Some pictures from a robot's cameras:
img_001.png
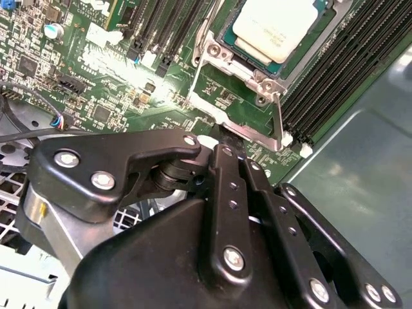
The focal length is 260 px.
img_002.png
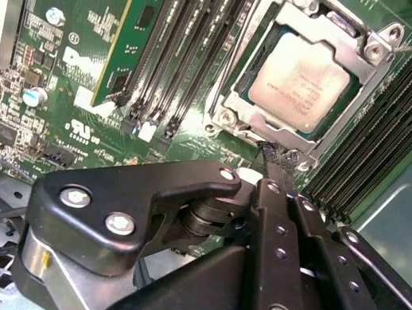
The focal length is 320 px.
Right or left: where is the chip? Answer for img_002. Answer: right
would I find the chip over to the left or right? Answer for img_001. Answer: left
